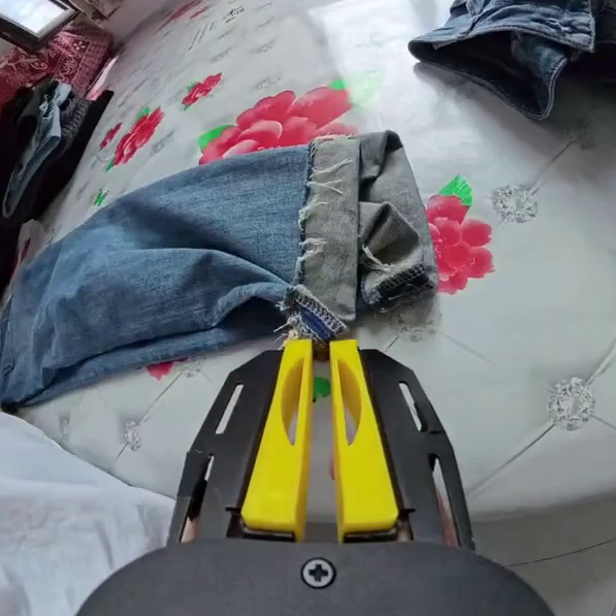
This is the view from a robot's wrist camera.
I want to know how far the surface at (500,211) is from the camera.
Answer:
0.19 metres
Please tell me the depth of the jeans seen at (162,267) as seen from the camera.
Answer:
0.26 metres
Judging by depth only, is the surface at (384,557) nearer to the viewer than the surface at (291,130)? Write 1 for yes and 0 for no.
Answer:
1
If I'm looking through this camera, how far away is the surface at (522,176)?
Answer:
0.19 metres
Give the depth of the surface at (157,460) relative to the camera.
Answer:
0.25 metres
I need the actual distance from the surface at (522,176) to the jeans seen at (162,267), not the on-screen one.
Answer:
0.33 metres
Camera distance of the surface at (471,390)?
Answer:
0.17 metres
